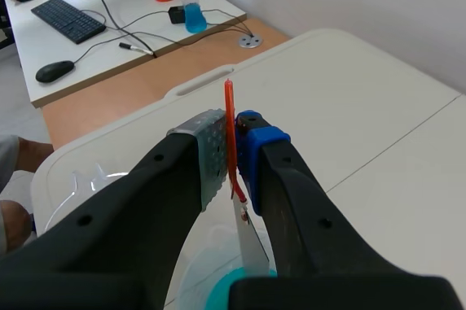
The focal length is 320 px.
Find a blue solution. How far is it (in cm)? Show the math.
Position in the image: (195, 21)
Endpoints: (194, 3), (197, 33)
Span in the image = √((197 - 194)² + (33 - 3)²) = 30 px
Real span ≈ 9.1 cm
Depth = focal length · real span / span in the image = 320 · 9.1 / 30 = 97.1 cm
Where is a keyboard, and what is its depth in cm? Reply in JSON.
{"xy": [77, 27], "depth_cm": 106.2}
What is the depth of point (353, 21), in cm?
74.2
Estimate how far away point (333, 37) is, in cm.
57.8
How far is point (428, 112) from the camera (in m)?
0.45
